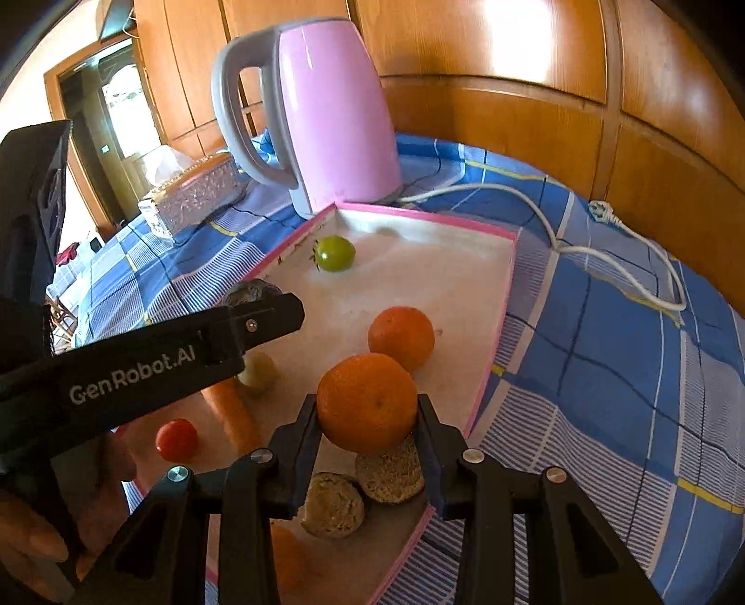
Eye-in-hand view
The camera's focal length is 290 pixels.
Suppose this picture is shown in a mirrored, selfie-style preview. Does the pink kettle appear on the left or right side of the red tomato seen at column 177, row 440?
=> Left
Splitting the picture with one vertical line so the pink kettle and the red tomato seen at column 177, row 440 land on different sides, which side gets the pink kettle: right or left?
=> Right
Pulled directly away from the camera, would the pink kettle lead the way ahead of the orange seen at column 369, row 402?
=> Yes
